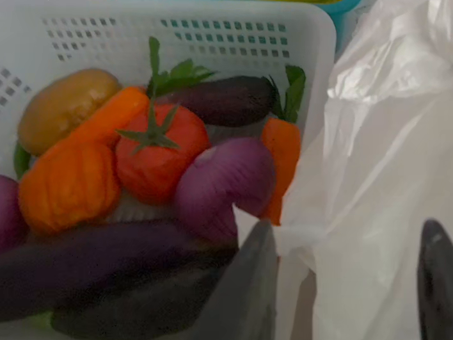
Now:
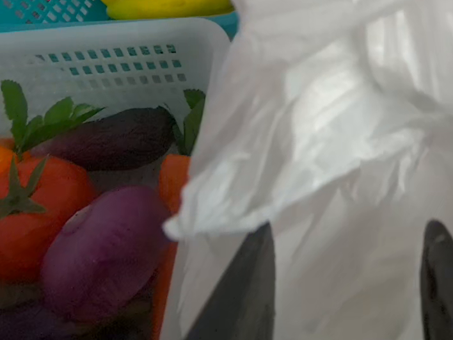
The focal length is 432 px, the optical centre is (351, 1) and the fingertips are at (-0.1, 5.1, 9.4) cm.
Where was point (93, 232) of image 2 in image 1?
[221, 167]
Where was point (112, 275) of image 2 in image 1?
[234, 205]
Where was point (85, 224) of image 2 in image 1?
[213, 160]
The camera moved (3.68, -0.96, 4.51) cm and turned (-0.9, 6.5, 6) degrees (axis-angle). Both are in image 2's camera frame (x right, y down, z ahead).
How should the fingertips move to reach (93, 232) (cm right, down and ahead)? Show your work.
Match in image 1: (221, 167)
Lens distortion: small
Corrected for the turn = (221, 167) rotated by (0.9, -6.5, -6) degrees = (185, 181)
Disparity in x = 185 - 93 = 92 px
Pixels from centre = 185 - 351 = -166 px
Depth = (focal length × move right - pixels from centre × move ahead) / disparity = (432 × 3.68 - (-166) × 4.51) / 92 = (1589.76 - (-748.66)) / 92 = 2338.42 / 92 = 25.4 cm
Right of the camera ≈ -15.2 cm
Down from the camera ≈ 12.7 cm
Offset = (right, down, depth) - fingertips = (-15.2, 12.7, 25.4) - (-0.1, 5.1, 9.4) = (-15.1, 7.6, 16.0) cm
Between the fingers? no
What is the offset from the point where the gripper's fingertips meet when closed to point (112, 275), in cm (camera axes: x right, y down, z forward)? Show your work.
Match in image 1: (234, 205)
Lens distortion: small
Corrected for the turn = (234, 205) rotated by (0.9, -6.5, -6) degrees = (203, 218)
Disparity in x = 203 - 112 = 91 px
Pixels from centre = 203 - 351 = -148 px
Depth = (focal length × move right - pixels from centre × move ahead) / disparity = (432 × 3.68 - (-148) × 4.51) / 91 = (1589.76 - (-667.48)) / 91 = 2257.24 / 91 = 24.8 cm
Right of the camera ≈ -13.7 cm
Down from the camera ≈ 14.8 cm
Offset = (right, down, depth) - fingertips = (-13.7, 14.8, 24.8) - (-0.1, 5.1, 9.4) = (-13.6, 9.7, 15.4) cm
Between the fingers? no
